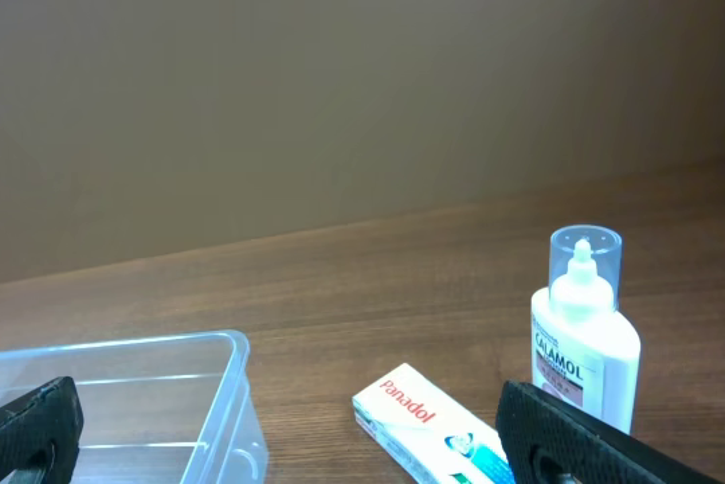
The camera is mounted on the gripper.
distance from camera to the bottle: 0.212 m
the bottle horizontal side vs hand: right
